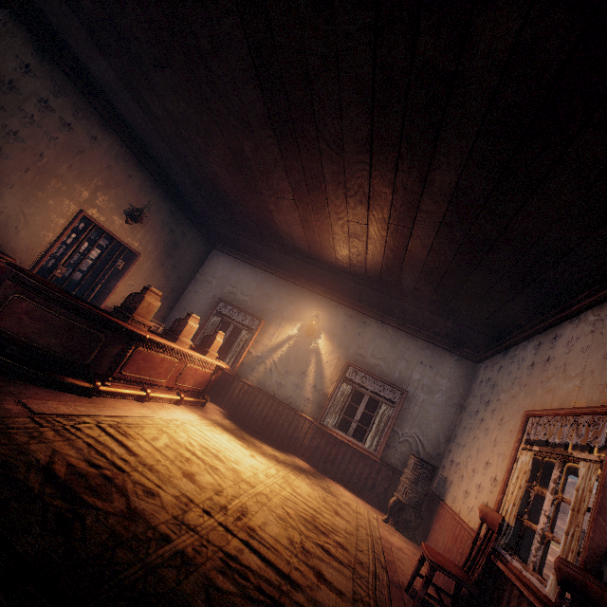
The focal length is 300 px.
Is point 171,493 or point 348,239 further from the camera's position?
point 348,239

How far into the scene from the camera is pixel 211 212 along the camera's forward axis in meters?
7.41

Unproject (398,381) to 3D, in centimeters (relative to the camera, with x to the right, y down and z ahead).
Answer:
(224, 184, 714)

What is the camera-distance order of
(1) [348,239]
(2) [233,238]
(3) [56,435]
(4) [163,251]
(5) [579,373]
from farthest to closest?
1. (2) [233,238]
2. (4) [163,251]
3. (1) [348,239]
4. (5) [579,373]
5. (3) [56,435]

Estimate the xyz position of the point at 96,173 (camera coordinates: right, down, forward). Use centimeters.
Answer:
(-384, -242, 563)

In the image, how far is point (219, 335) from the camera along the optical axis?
21.5ft

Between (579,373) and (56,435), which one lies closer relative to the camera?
(56,435)

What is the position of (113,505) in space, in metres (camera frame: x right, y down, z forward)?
(-1.33, 1.41, 2.13)

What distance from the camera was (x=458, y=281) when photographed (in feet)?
15.6

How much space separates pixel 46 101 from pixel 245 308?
5540 millimetres

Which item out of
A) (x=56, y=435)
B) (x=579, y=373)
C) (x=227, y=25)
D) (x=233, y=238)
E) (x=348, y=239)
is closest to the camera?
(x=56, y=435)

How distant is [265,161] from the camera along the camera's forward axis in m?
4.49

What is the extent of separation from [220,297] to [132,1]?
6.38m

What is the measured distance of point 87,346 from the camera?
3742 mm

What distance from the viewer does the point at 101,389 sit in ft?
13.0

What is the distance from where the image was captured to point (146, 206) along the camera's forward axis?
681 centimetres

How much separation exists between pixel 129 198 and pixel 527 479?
7.96m

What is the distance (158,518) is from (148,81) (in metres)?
5.14

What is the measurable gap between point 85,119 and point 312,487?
734cm

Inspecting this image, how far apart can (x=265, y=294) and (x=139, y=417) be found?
4.95 m

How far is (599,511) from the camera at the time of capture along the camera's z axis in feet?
7.16

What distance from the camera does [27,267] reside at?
5.27 m

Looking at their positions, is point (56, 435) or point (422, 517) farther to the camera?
point (422, 517)
